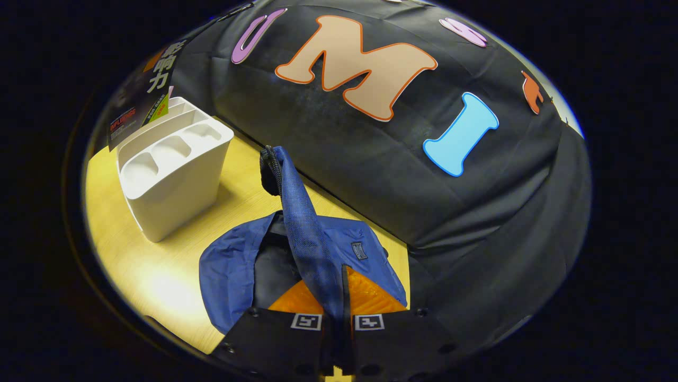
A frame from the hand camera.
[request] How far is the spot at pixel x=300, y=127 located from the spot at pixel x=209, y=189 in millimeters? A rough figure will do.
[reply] 337mm
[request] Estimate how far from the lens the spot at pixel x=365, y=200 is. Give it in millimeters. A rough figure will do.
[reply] 578mm
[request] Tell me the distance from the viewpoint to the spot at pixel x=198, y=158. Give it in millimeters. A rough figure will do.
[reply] 196mm
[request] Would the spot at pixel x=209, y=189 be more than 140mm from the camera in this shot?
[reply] yes
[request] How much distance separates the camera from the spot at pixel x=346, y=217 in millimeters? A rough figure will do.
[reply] 588mm
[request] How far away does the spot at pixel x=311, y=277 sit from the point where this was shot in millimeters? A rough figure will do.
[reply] 103mm
